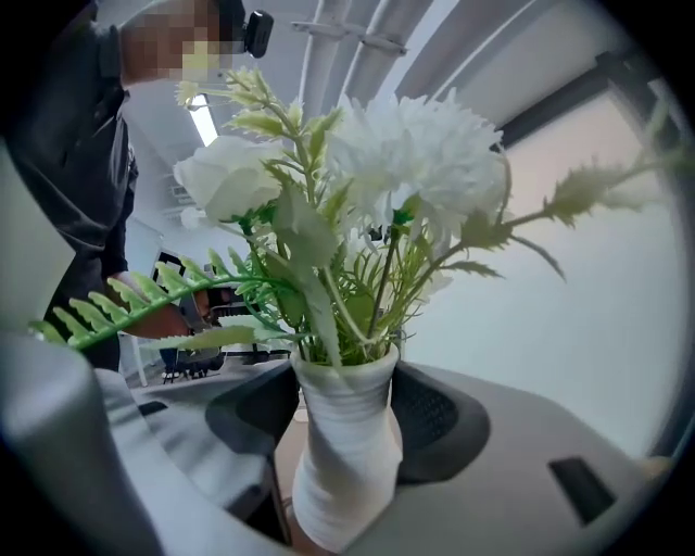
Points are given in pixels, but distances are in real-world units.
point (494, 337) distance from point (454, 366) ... 12.1 inches
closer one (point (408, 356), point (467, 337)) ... point (467, 337)
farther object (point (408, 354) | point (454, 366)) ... point (408, 354)
